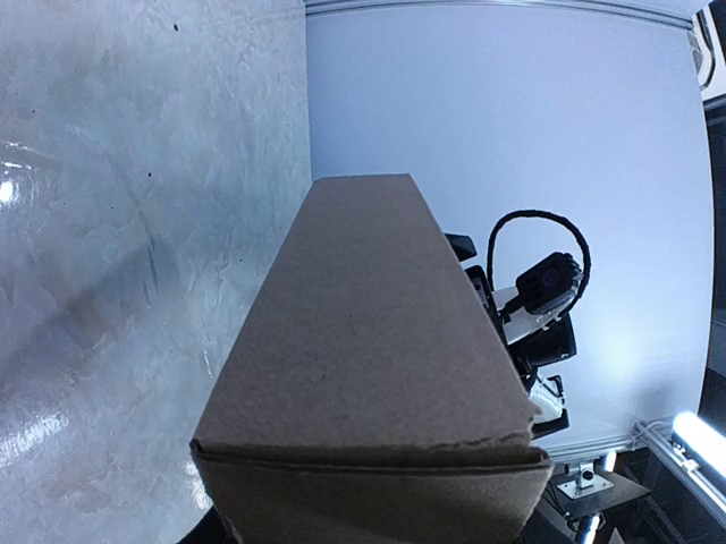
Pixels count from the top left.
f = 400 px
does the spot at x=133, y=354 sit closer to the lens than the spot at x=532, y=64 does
Yes.
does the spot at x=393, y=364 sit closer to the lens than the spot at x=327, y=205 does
Yes.
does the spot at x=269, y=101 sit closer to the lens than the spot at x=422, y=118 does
Yes.
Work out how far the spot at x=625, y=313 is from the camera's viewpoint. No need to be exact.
Around 75 cm.
